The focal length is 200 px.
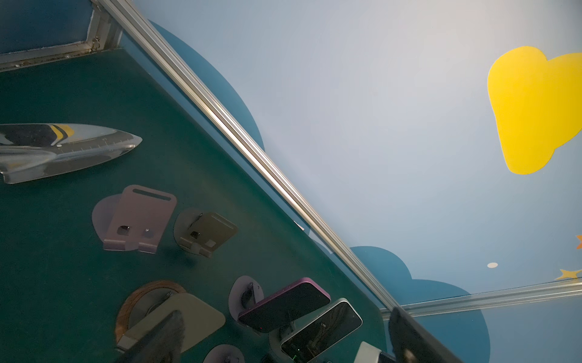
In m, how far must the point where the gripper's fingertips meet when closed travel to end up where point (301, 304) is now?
0.235

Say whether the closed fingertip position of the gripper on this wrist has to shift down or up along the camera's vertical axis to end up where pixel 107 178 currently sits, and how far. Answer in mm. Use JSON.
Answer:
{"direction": "up", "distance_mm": 84}

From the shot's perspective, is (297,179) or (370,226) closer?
(297,179)

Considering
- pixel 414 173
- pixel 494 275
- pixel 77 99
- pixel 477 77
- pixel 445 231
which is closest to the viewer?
pixel 77 99

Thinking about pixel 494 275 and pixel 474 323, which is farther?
pixel 474 323

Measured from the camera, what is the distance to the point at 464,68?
33.1 centimetres

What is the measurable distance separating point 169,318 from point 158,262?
0.893ft

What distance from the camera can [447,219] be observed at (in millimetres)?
527

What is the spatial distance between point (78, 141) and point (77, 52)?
19.1 cm

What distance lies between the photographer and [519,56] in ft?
1.014

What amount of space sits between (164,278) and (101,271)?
75 millimetres

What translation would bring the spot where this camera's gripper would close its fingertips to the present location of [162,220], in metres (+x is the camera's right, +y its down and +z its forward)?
(-0.165, -0.028, 0.177)

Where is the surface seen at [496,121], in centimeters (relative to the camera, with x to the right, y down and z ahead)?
(37.9, -13.7, 36.9)

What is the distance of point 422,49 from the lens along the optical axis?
326 mm

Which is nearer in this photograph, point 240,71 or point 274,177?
point 240,71

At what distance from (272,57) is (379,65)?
19.0 centimetres

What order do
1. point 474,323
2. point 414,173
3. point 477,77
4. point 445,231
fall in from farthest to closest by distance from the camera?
point 474,323 → point 445,231 → point 414,173 → point 477,77

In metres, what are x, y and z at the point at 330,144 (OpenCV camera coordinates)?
(0.097, -0.120, 0.459)

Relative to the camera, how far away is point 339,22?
12.78 inches

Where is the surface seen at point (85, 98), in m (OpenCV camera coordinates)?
(-0.316, -0.153, 0.321)

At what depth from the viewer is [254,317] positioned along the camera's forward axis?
12.78 inches

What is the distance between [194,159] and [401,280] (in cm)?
75.6

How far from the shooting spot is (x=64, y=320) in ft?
0.721

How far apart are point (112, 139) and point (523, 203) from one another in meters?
0.813

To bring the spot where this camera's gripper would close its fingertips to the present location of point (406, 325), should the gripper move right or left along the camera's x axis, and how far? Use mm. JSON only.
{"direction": "right", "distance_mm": 48}

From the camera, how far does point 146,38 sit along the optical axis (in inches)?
13.88

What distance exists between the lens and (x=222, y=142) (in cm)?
50.0
